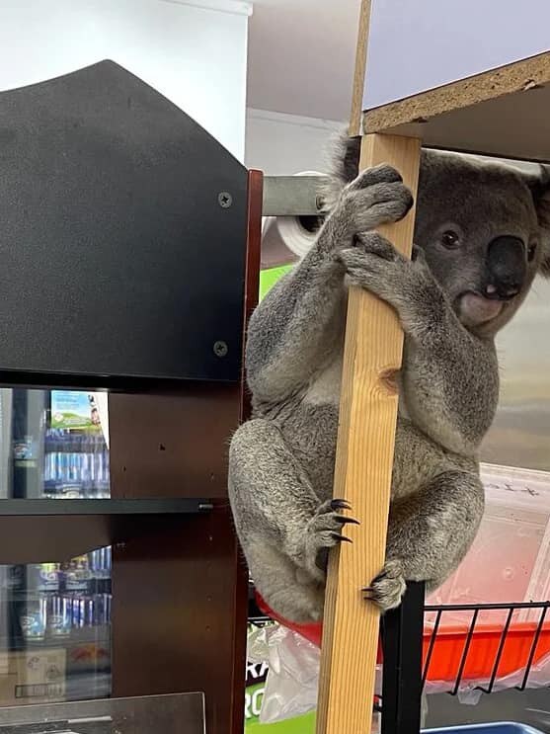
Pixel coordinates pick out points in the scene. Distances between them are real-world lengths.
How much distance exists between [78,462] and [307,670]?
1.33 meters

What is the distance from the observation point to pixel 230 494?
38.1 inches

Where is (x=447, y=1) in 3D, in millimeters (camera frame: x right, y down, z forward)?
(126, -265, 618)

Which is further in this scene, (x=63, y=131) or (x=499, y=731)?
(x=499, y=731)

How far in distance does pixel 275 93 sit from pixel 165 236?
177 cm

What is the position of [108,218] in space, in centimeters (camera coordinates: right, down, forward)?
(-18, -16, 93)

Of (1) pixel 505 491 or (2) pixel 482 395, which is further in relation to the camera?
(1) pixel 505 491

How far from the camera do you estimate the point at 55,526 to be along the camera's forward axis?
115cm

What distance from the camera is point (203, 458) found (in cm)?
111

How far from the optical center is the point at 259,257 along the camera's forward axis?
104 cm

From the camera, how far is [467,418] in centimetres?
92

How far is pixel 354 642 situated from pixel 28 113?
628 mm

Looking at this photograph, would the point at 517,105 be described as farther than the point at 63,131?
No

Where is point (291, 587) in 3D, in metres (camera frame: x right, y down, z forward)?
(0.02, 0.24, 0.94)

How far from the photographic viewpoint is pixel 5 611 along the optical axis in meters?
2.41

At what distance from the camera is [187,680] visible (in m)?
1.17

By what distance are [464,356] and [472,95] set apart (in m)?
0.32

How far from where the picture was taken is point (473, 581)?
137 cm

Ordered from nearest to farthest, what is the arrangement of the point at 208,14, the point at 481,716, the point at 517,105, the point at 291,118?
the point at 517,105
the point at 481,716
the point at 208,14
the point at 291,118

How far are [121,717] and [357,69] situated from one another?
0.77 m

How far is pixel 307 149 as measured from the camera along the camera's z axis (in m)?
2.77

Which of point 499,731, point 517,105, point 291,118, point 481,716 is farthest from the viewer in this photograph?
point 291,118

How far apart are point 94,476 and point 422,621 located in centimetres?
190
